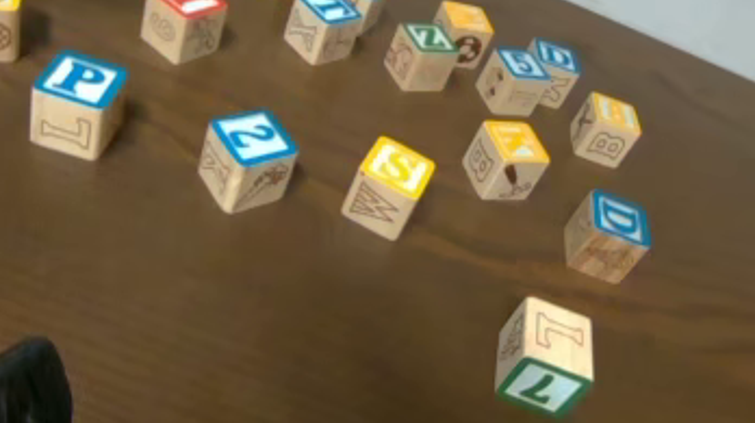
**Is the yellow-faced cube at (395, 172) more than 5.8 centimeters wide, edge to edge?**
no

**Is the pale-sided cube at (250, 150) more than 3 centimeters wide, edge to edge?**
yes

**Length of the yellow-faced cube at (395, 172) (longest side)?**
approximately 4.1 centimeters

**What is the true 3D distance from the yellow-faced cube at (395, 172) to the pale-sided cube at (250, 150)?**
approximately 6.5 centimeters

